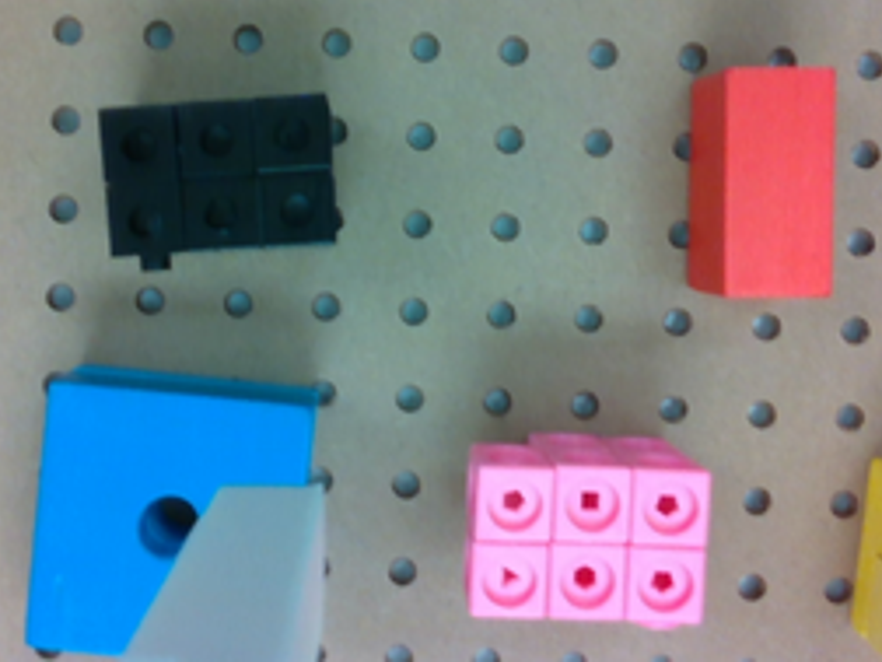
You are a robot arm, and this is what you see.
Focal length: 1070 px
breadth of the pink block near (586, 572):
19 millimetres
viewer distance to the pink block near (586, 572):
278 millimetres
